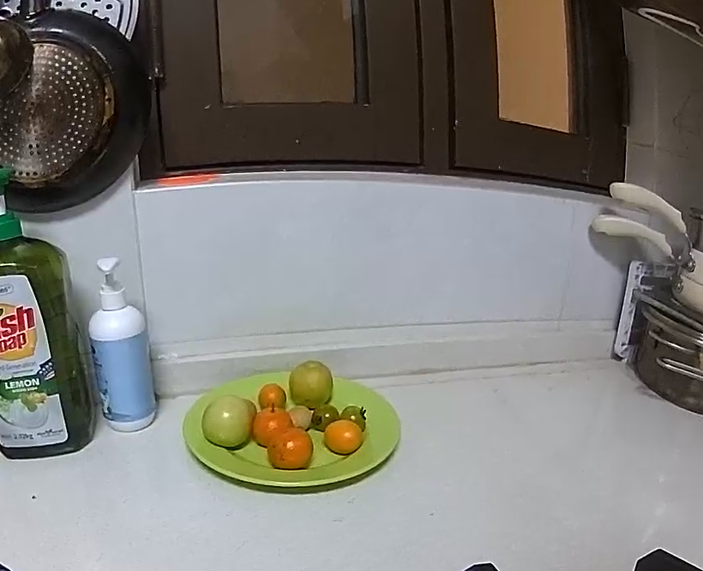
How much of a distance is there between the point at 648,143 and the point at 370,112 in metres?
0.480

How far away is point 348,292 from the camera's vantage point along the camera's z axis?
652 millimetres

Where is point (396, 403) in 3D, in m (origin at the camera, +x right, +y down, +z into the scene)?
(0.054, 0.136, 0.608)

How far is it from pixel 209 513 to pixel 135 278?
11.40 inches

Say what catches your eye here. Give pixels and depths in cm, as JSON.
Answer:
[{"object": "green plate", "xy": [371, 455], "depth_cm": 47.1}]

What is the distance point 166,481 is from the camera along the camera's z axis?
434mm

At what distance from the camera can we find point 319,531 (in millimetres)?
386

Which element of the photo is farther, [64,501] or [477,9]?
[477,9]

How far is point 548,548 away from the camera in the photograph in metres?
0.381

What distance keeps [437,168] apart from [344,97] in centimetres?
15.7

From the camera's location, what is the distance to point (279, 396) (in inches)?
21.73

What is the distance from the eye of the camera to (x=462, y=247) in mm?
685

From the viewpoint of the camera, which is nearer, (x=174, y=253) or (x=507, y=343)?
(x=174, y=253)

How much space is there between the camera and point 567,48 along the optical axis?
2.459ft

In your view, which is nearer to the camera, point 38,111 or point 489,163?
point 38,111

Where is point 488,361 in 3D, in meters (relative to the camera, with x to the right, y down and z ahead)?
(0.195, 0.099, 0.726)

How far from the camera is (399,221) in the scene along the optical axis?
0.647m

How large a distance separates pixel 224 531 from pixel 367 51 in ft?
1.928
